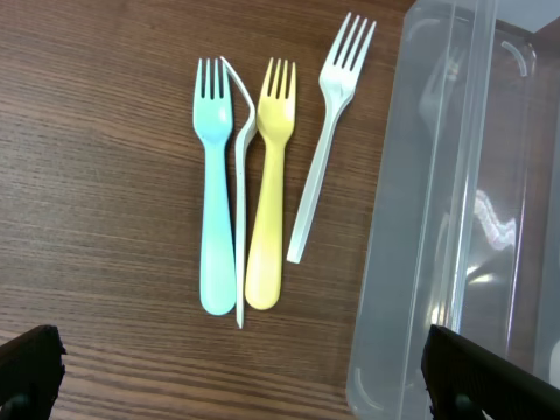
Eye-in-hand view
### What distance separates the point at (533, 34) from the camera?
Close to 307 millimeters.

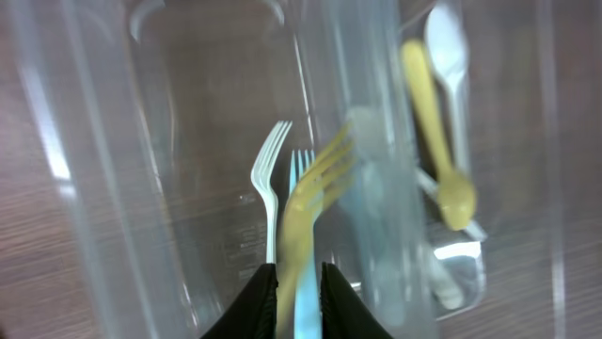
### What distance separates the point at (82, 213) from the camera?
Close to 199 millimeters.

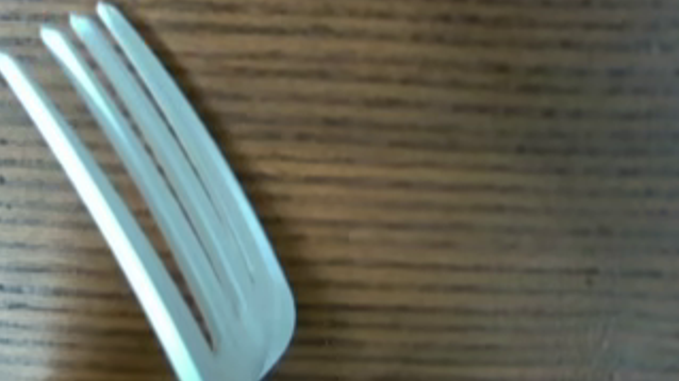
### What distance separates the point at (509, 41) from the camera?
Close to 79 millimeters.

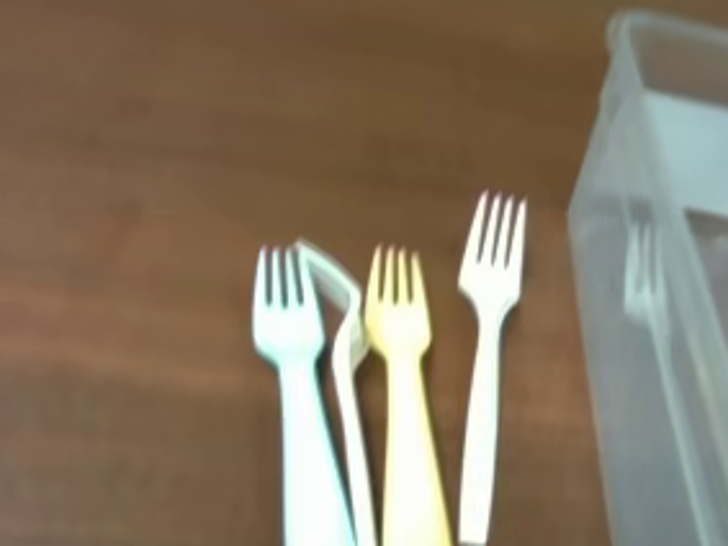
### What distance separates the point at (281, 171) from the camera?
Close to 403 millimeters.

